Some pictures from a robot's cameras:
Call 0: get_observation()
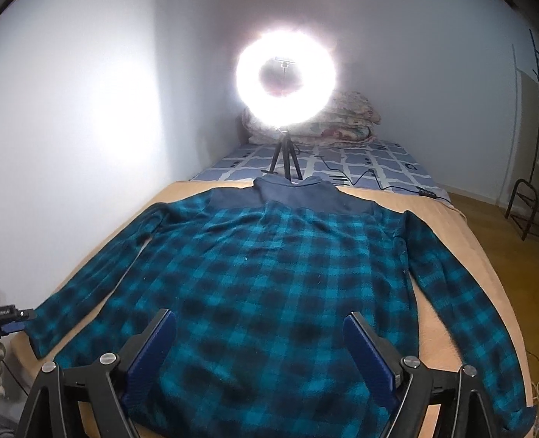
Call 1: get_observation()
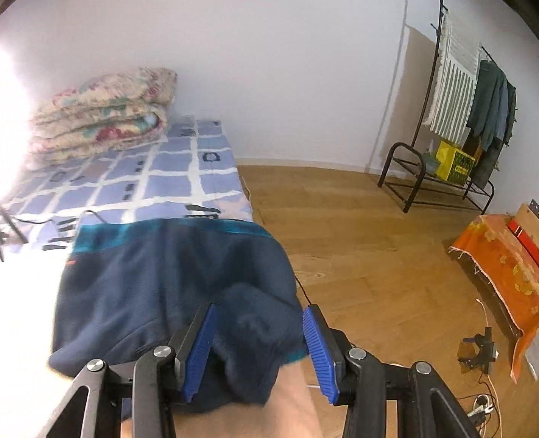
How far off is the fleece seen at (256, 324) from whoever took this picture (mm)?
About 219 mm.
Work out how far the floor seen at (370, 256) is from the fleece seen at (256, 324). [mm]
The distance is about 877 mm.
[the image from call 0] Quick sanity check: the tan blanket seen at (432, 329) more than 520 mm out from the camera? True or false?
false
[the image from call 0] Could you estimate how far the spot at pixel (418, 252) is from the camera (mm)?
The camera is 393 mm from the spot at pixel (418, 252).
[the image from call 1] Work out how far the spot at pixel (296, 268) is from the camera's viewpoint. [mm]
About 840 mm from the camera.
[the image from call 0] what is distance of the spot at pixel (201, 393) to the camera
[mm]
208 mm or so.
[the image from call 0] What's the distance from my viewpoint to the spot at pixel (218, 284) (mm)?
Depth: 376 mm.
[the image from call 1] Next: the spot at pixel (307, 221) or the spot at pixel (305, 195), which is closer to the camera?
The spot at pixel (307, 221) is in front.
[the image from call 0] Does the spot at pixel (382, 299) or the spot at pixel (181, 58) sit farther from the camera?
That would be the spot at pixel (181, 58).
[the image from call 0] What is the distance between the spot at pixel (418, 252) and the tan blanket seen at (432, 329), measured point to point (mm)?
Best guess: 169 mm.
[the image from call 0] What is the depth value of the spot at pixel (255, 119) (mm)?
1175 mm.
